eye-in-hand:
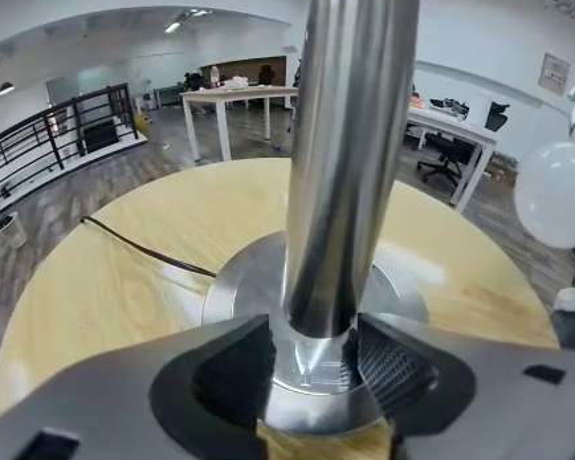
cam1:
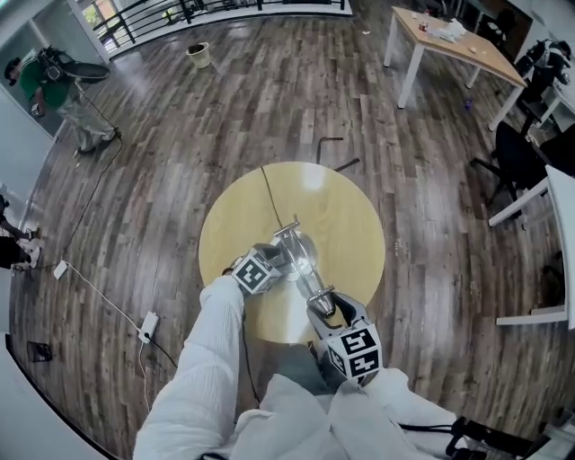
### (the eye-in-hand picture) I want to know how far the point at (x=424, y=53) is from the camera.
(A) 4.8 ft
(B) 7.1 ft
(B)

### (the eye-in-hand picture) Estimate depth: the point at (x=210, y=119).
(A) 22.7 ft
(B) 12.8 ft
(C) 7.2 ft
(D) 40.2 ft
(B)

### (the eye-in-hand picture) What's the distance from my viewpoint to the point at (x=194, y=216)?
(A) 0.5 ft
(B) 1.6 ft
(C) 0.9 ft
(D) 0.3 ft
(C)

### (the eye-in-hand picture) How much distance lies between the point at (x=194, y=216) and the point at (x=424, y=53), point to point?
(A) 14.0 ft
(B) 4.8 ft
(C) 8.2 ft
(A)

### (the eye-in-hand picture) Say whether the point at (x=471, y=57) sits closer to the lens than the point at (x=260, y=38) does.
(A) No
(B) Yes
(B)

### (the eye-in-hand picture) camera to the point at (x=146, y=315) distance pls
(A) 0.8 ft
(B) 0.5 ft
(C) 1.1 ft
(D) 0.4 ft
(B)

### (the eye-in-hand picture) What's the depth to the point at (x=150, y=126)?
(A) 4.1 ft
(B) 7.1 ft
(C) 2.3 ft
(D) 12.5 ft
(D)

